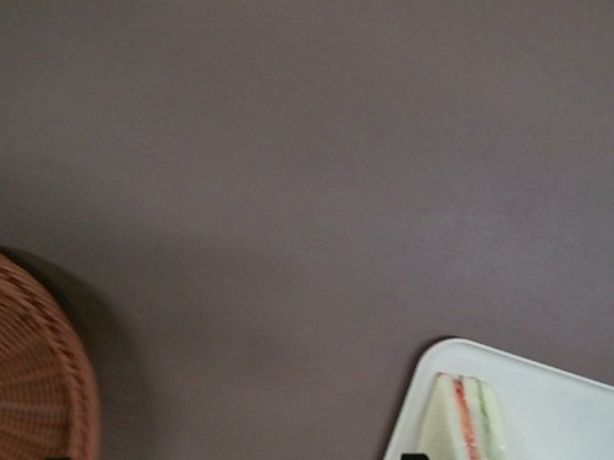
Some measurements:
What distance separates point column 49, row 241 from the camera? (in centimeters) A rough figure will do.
Point column 49, row 241 sits about 46cm away.
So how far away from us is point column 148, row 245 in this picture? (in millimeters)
I'd estimate 460mm.
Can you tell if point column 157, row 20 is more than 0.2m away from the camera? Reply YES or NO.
YES
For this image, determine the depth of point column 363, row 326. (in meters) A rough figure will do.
Point column 363, row 326 sits about 0.46m away.
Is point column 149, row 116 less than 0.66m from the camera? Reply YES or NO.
YES
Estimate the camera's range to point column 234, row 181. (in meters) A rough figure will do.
I'd estimate 0.46m.
